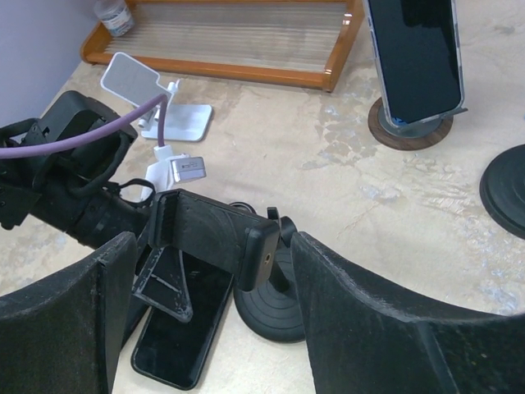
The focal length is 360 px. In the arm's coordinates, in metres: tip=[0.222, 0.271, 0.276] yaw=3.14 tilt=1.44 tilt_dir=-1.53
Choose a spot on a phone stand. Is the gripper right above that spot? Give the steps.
Phone stand: pixel (518, 188)
Where the gripper would land: (248, 279)
Gap right in the image ≈ 0.230 m
Gap up in the image ≈ 0.126 m
Image right, in the arm's axes = (cos(yaw), sin(yaw)) = (cos(3.14), sin(3.14)) = (-1.000, 0.002)
Image up, in the arm's axes = (-sin(yaw), cos(yaw)) = (-0.002, -1.000)
Move = gap right × image right + gap up × image up = 0.230 × (-1.000, 0.002) + 0.126 × (-0.002, -1.000) = (-0.230, -0.126) m
Target = tip + move = (0.222, 0.271) + (-0.230, -0.126) = (-0.008, 0.145) m
Length of the move = √((-0.230)² + (-0.126)²) = 0.262 m
Lined up (within 0.02 m)? 0.262 ≥ 0.02, so no
